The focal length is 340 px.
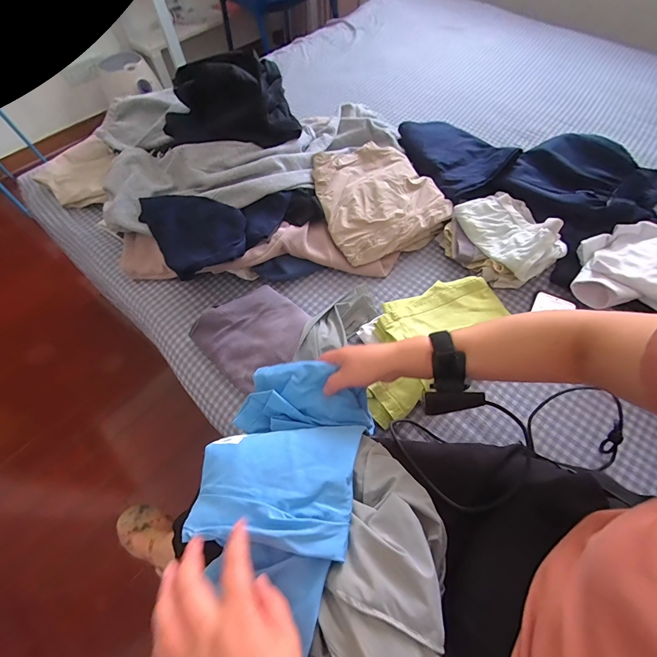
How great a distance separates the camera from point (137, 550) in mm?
686

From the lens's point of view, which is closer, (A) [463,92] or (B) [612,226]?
(B) [612,226]

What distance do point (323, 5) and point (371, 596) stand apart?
7.829 ft

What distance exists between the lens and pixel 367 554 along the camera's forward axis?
0.31 meters

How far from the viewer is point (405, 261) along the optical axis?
2.423 ft

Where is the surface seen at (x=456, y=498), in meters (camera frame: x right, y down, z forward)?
(0.141, 0.188, 0.371)

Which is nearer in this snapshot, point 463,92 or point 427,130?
point 427,130

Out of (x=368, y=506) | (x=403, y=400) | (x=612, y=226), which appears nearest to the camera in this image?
(x=368, y=506)

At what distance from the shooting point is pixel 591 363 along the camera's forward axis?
32.2cm

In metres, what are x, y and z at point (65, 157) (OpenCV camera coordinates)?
(-0.693, -0.450, 0.884)

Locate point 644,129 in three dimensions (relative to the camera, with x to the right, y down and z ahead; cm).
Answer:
(72.4, -45.7, 76.8)

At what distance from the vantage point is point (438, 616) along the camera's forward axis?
0.28 m

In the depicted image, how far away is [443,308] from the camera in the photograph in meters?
0.65

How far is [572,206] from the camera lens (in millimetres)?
665

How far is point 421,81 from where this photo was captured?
1232 mm

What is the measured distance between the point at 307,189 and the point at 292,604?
696mm

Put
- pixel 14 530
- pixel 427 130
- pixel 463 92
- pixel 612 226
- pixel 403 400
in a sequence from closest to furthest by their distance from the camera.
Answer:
pixel 403 400, pixel 612 226, pixel 427 130, pixel 463 92, pixel 14 530

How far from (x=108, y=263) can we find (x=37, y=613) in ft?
5.95

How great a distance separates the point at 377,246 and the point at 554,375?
436mm

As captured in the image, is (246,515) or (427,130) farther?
(427,130)

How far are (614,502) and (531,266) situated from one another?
41.9cm

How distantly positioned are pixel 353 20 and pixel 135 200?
1.15m

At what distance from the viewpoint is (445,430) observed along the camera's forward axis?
0.56 meters
